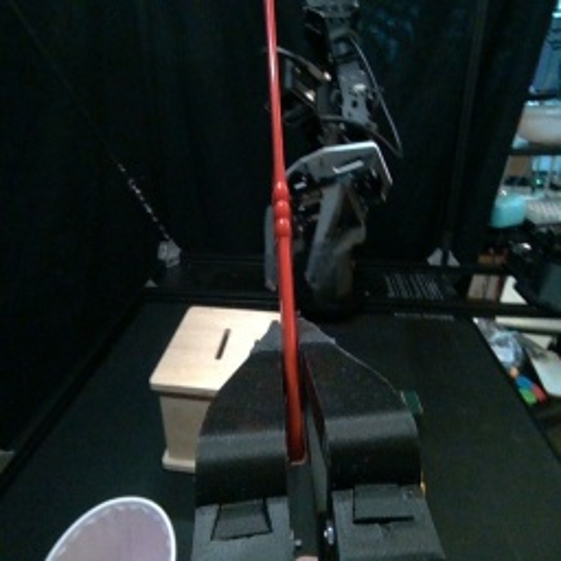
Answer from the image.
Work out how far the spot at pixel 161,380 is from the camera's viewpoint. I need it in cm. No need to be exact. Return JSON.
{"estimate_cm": 40}

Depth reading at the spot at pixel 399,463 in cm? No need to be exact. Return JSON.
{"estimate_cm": 7}

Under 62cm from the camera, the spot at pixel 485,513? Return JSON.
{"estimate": true}

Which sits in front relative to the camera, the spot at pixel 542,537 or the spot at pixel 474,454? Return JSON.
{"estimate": "spot at pixel 542,537"}

